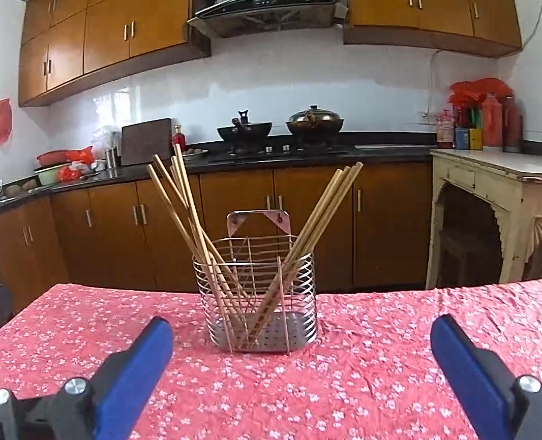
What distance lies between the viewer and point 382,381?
306 mm

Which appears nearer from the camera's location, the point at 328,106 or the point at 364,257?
the point at 364,257

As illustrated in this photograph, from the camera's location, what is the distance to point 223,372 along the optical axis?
0.351m

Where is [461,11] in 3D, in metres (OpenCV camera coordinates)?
(1.060, -1.248, 1.263)

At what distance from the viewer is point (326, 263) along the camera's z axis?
159.7 centimetres

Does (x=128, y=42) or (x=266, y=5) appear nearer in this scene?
(x=266, y=5)

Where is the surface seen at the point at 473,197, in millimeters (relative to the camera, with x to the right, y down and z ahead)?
(1006, -124, 1325)

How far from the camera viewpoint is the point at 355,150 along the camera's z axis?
1.645 metres

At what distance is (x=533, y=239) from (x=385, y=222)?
873mm

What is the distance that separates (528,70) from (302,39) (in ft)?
4.846

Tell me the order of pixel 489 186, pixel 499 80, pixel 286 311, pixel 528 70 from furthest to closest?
pixel 499 80, pixel 528 70, pixel 489 186, pixel 286 311

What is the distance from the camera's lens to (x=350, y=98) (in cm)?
186.8

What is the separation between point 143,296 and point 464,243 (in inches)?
45.05

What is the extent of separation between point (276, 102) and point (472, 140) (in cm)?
127.6

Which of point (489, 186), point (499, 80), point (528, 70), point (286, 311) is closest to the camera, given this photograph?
point (286, 311)

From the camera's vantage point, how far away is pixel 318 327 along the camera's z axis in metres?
0.423

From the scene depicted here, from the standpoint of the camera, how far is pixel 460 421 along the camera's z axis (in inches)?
8.71

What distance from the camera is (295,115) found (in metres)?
1.647

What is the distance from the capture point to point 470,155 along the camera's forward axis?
99.5 centimetres

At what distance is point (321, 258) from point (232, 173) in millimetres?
623

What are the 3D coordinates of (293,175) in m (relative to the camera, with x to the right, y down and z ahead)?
(0.106, -0.213, 1.481)

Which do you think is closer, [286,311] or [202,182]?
[286,311]

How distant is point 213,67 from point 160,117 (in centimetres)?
50.9
